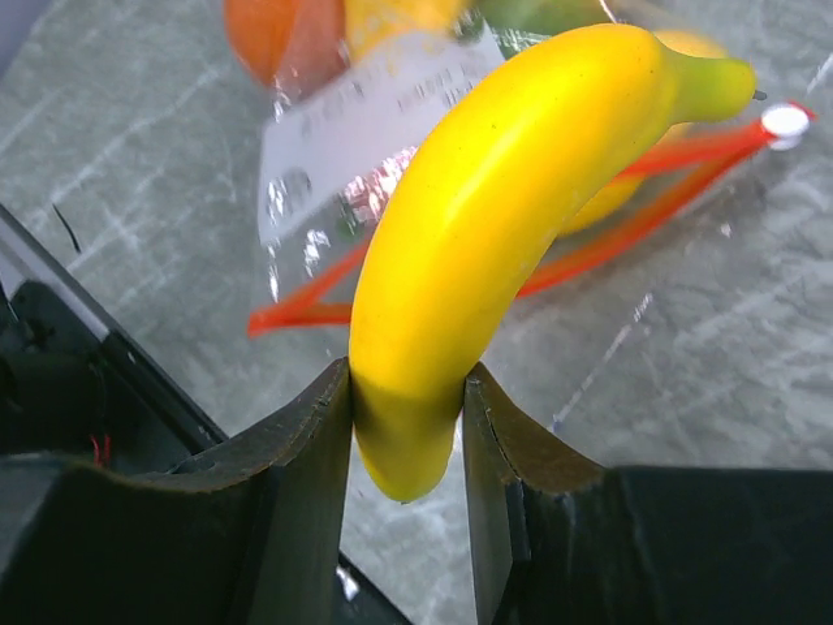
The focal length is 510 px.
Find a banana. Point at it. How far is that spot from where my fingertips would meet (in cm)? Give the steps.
Where the fingertips would meet: pixel (408, 373), depth ≈ 14.9 cm
Banana: pixel (495, 195), depth ≈ 10.0 cm
Forward = object depth - fingertip depth = 10.0 - 14.9 = -4.9 cm
Right of the fingertips ≈ 1.9 cm
Down from the fingertips ≈ -4.1 cm
Total distance = √(forward² + right² + down²) = √((-4.9)² + 1.9² + (-4.1)²) = 6.7 cm
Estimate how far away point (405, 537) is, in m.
0.272
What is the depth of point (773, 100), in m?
0.246
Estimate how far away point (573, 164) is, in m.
0.101
